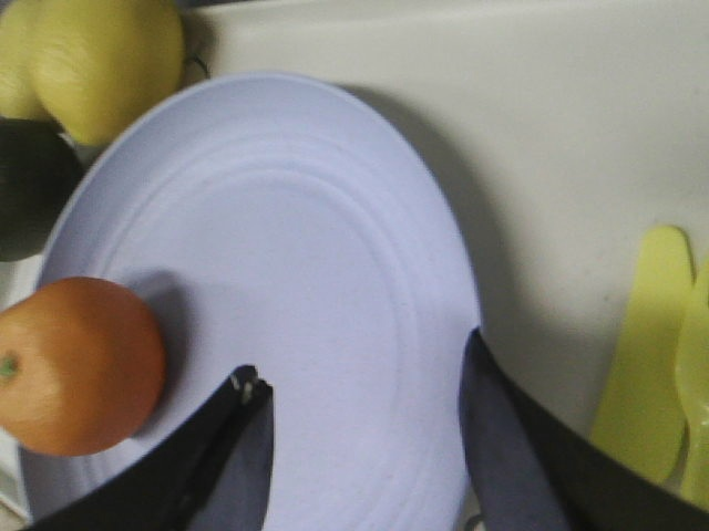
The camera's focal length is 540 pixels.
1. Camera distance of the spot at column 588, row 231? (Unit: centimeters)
17.1 centimeters or so.
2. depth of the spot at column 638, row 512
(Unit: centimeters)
Roughly 6.2 centimeters.
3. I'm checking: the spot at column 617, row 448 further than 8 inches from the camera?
No
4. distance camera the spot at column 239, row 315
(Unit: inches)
The camera is 9.1 inches from the spot at column 239, row 315.
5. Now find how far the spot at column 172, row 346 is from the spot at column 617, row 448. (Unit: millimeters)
Around 182 millimeters.
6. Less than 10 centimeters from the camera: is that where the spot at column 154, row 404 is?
No
